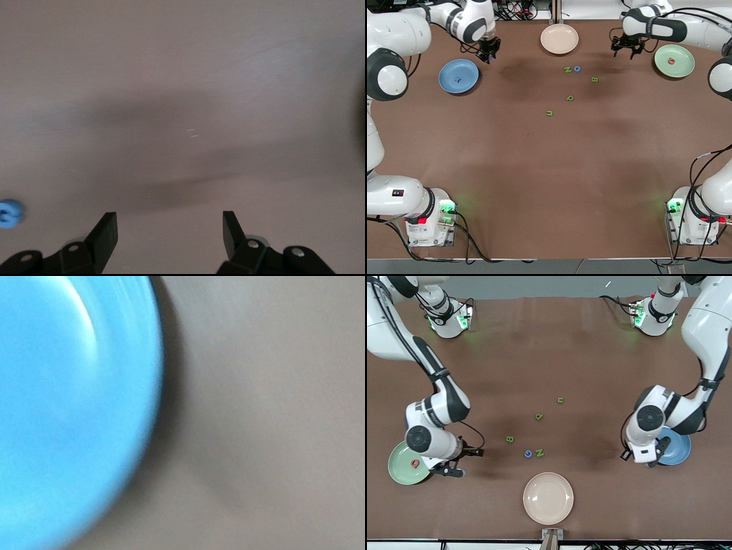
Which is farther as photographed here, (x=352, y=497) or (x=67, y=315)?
(x=67, y=315)

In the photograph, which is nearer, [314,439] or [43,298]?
[314,439]

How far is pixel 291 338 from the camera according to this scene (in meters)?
0.226

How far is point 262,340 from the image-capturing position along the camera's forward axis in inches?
9.00

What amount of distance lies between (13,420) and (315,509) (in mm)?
153

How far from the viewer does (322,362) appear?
222mm

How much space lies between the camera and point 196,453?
0.234 metres

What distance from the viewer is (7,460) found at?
24.8 centimetres

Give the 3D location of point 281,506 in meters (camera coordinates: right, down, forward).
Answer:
(0.048, 0.045, 0.224)

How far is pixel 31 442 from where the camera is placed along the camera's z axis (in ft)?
0.806

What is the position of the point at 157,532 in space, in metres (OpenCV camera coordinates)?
(-0.012, 0.059, 0.237)

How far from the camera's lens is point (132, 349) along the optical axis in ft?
0.751

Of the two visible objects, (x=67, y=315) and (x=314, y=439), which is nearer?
(x=314, y=439)

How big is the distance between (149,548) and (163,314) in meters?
0.115

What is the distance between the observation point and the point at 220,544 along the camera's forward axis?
23.0 centimetres

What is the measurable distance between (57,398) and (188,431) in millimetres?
66

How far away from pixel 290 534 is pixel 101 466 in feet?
0.310

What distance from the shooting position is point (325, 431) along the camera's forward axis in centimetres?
22.0

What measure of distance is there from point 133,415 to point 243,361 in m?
0.058

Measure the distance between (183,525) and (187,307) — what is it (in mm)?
106

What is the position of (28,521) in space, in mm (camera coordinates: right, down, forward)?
(-71, 51, 234)
